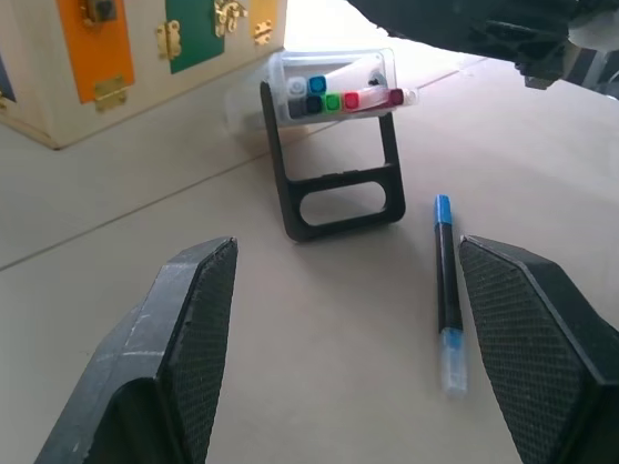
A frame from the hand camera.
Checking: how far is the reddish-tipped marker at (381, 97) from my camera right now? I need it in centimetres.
about 23.8 centimetres

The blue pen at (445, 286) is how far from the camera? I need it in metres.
about 0.245 metres

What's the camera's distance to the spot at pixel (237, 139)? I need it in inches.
about 13.0 inches

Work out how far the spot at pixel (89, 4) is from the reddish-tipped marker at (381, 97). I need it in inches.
about 7.3 inches

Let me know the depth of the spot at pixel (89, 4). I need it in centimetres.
about 26.2 centimetres

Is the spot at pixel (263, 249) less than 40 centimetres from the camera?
yep

